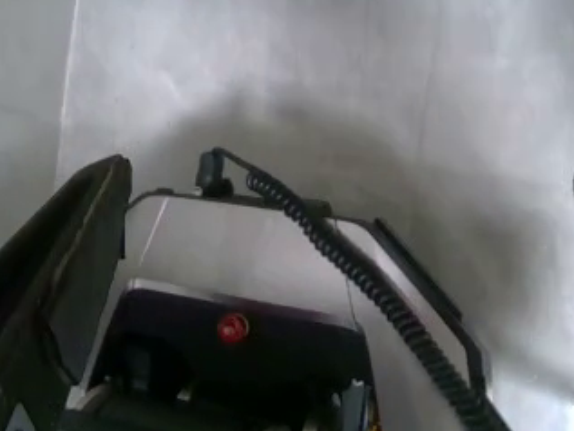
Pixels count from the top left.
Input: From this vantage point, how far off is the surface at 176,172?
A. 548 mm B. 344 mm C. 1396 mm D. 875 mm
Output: D
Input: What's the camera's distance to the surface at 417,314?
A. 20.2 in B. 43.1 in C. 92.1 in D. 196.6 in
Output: A
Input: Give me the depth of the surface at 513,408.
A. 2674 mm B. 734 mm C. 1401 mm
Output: B
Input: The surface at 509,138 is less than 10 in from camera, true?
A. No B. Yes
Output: A
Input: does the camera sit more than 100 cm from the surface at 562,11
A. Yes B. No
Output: B
